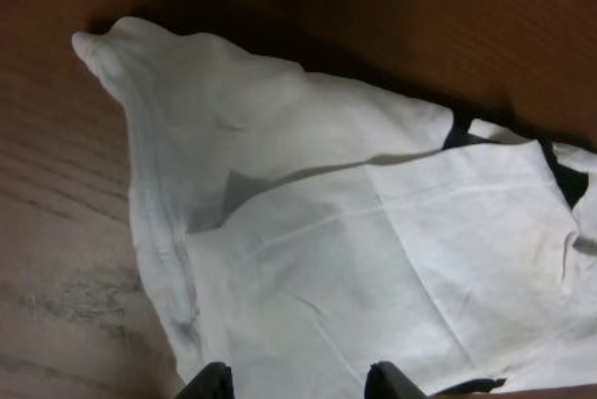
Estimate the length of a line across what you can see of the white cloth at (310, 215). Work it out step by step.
Real span ≈ 22.1 cm
Endpoints: (137, 255), (588, 152)
Span in the image = √((588 - 137)² + (255 - 152)²) = 463 px
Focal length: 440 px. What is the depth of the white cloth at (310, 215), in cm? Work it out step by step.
Depth = focal length · real span / span in the image = 440 · 22.1 / 463 = 21.0 cm
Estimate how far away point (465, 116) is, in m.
0.220
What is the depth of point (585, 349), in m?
0.251
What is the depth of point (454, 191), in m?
0.199
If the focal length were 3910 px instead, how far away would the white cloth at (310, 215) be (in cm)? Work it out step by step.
Depth = focal length · real span / span in the image = 3910 · 22.1 / 463 = 186.6 cm
